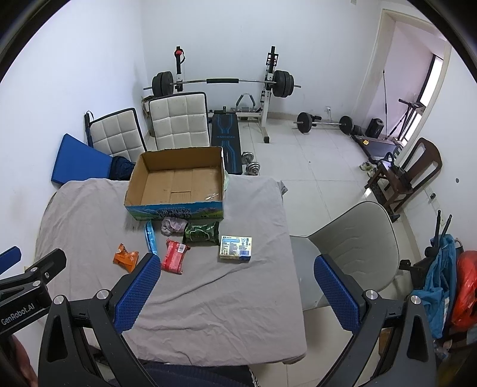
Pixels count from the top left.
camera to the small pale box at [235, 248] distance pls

15.8in

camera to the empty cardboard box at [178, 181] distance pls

22.1in

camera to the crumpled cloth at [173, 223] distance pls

17.3in

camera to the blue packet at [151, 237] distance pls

16.5in

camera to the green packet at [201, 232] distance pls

16.3in

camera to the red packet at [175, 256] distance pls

15.2in

